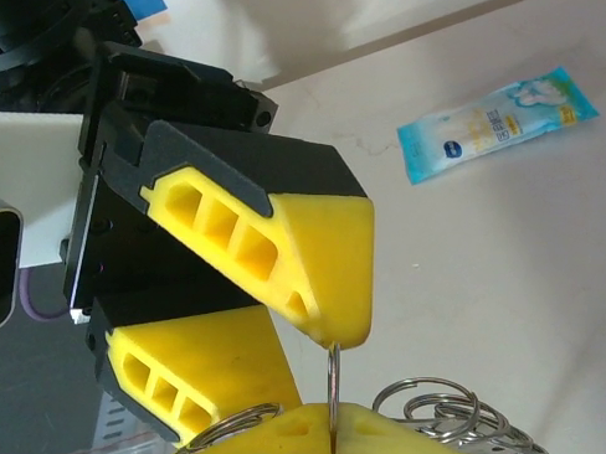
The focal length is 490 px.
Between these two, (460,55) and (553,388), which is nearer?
(553,388)

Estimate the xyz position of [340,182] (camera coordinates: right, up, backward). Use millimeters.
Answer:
(10, 11, -127)

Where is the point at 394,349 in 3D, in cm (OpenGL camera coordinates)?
(7.0, -9.3, -36.5)

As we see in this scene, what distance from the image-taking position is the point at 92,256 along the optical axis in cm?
15.2

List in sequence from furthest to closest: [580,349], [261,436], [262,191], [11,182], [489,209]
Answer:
[489,209] → [580,349] → [11,182] → [262,191] → [261,436]

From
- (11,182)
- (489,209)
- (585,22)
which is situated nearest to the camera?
(11,182)

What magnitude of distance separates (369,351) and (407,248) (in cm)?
10.1

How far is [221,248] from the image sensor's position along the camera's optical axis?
0.378 feet

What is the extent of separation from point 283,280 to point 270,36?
25.23 inches

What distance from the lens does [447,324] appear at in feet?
1.19

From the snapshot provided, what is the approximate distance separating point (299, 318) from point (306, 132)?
49.9 cm

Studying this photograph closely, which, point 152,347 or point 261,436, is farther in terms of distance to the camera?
point 152,347

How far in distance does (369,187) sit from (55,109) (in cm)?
33.4

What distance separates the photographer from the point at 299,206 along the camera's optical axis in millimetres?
107

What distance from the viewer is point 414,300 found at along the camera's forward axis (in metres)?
0.39

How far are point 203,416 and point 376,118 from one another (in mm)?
469

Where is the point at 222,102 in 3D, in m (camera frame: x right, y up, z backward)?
(-0.025, 0.038, -0.155)

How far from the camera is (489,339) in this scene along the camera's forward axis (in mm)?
343

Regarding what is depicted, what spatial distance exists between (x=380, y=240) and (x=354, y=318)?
0.34 meters

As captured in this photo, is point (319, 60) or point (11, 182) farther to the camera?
point (319, 60)

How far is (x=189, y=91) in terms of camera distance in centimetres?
14.9

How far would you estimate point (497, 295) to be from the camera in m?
0.36

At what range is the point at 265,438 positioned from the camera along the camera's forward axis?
0.07 m
